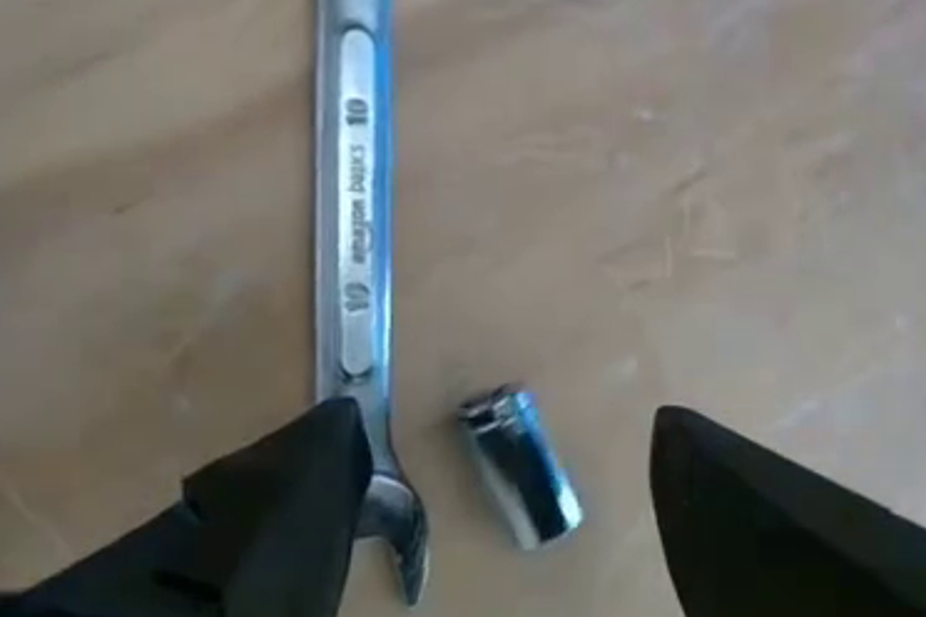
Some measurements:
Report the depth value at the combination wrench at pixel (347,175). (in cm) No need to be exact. That's 10 centimeters.
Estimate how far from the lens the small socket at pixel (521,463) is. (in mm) Roughly 103 millimeters from the viewpoint.
